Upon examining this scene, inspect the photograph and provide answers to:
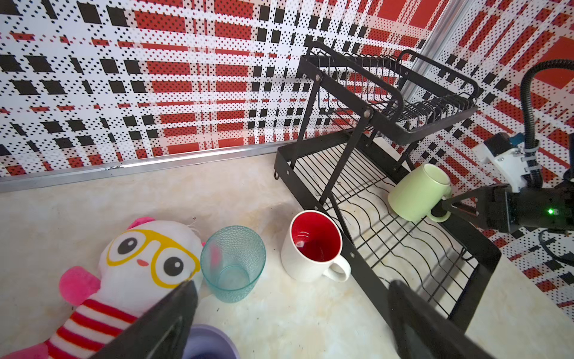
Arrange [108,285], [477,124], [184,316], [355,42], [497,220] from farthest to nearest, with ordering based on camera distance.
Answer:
1. [477,124]
2. [355,42]
3. [497,220]
4. [108,285]
5. [184,316]

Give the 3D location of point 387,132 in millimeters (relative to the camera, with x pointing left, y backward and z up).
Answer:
(-114, -237, 50)

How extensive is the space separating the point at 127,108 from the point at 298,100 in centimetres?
38.3

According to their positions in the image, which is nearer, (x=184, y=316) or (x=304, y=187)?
(x=184, y=316)

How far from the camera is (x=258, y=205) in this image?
0.419 metres

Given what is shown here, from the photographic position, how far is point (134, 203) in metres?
0.362

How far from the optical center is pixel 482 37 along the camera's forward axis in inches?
19.87

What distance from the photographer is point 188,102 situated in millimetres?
425

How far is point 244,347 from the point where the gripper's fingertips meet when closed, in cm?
24.5

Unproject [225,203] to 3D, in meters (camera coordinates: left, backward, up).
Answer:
(0.129, -0.405, -0.049)

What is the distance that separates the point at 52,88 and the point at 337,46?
543 mm

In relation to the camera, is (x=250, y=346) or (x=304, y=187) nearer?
(x=250, y=346)

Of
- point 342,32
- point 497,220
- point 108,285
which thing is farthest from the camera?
point 342,32

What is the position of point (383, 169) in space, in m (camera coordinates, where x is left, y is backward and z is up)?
(-0.257, -0.557, 0.021)

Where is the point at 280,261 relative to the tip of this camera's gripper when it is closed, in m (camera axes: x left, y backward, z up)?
(0.016, -0.258, -0.088)

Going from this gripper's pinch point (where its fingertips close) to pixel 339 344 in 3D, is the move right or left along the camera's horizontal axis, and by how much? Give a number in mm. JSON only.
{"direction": "right", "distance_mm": 72}

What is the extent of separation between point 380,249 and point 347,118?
16.78 inches

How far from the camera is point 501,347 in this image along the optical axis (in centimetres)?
34.2

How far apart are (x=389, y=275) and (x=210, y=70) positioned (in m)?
0.509

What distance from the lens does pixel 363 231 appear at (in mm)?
434

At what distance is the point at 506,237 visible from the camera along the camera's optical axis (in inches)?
20.96

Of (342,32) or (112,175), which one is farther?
(342,32)

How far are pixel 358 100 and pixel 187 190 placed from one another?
0.348 meters

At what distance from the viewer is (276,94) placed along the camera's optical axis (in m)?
0.510

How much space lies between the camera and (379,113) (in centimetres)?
23.9

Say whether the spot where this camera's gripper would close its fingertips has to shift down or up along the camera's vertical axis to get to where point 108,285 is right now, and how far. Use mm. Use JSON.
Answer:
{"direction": "down", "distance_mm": 59}

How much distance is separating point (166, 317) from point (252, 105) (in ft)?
1.581
